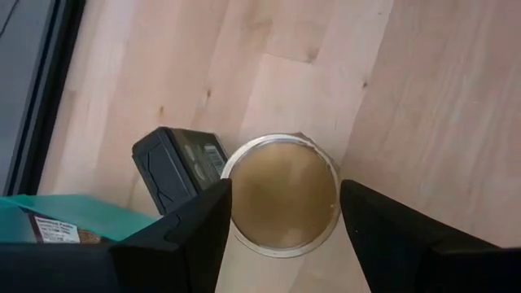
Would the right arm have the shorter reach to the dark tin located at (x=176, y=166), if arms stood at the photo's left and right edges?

no

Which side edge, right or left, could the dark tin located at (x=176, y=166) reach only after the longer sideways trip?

right

